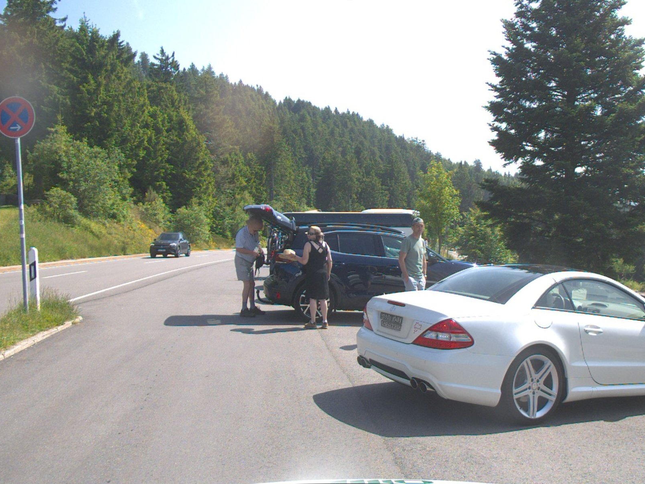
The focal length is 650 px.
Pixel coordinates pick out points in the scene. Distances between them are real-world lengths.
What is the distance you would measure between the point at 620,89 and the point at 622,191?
3384 mm

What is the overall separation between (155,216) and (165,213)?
7.87m

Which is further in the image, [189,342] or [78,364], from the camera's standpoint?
[189,342]

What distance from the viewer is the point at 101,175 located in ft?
170

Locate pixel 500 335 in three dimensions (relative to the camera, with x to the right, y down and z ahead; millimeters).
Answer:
(1500, 753, 5445)

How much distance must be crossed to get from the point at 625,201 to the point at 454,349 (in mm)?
16603

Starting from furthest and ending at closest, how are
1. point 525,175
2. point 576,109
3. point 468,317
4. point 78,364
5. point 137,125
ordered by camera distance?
point 137,125, point 525,175, point 576,109, point 78,364, point 468,317

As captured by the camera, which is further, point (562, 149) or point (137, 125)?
point (137, 125)

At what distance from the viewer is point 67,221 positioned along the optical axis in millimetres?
45644

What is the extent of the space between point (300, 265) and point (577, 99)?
1336 centimetres

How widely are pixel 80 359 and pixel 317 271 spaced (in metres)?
3.93

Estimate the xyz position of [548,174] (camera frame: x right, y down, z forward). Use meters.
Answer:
(6.48, -1.85, 18.47)

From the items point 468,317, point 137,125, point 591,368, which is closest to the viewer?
point 468,317

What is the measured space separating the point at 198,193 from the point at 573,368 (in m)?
76.7

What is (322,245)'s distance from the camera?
10.5 m

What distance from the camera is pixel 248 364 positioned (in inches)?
301

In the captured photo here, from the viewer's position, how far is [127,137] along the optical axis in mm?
69344

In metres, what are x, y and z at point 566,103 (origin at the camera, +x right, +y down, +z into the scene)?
(7.38, -3.98, 19.40)

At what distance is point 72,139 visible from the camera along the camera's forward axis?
58.4 meters

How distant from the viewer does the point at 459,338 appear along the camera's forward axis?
17.6 ft

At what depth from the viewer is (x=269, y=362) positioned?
25.6ft

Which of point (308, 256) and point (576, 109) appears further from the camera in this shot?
point (576, 109)

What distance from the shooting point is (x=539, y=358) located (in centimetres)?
556
